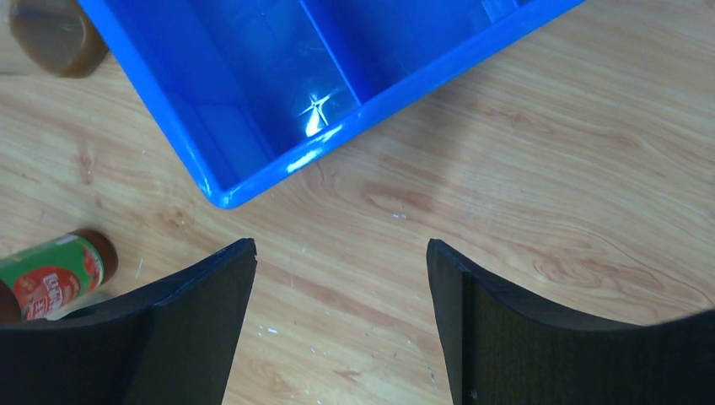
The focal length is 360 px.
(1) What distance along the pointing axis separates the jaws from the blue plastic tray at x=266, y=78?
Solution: 145 mm.
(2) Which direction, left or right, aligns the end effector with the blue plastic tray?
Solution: Left.
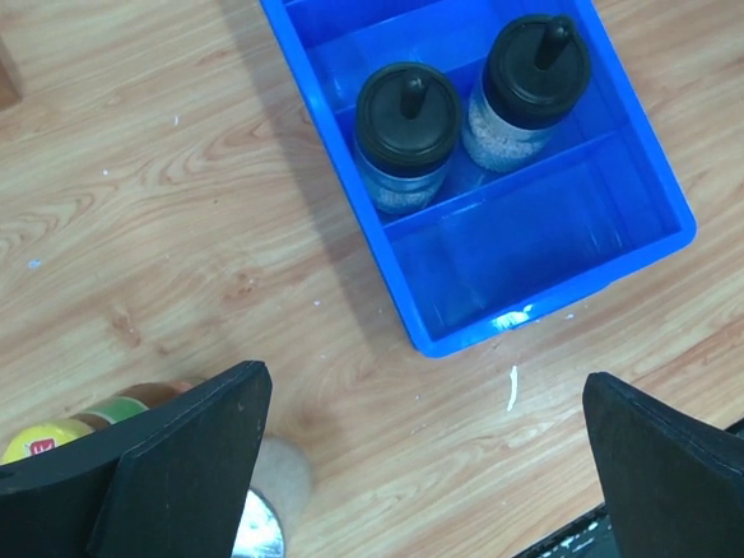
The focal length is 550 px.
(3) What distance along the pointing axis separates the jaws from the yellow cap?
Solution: 11 mm.
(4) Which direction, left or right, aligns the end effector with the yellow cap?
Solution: Left.
